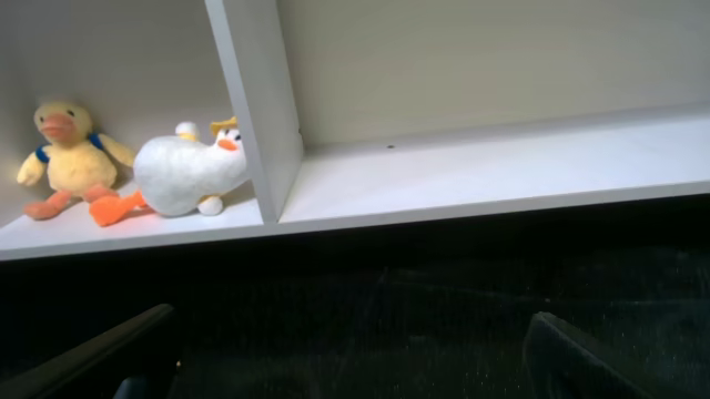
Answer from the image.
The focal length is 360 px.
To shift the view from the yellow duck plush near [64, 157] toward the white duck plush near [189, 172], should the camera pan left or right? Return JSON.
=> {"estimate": "right"}
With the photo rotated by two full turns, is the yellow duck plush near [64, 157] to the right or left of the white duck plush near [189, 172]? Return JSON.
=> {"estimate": "left"}
